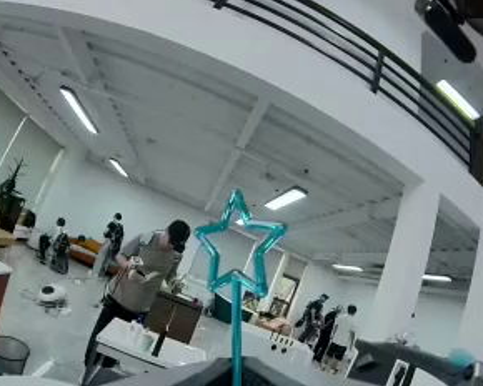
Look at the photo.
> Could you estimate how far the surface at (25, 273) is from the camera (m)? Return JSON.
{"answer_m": 3.128}
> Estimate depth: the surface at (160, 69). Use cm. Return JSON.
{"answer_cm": 236.6}
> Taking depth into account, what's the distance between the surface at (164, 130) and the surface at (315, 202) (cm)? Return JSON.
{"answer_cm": 256.2}
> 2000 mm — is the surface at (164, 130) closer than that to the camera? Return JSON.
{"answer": false}
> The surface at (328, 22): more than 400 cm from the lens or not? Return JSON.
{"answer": false}
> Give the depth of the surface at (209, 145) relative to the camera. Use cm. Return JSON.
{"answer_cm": 354.9}
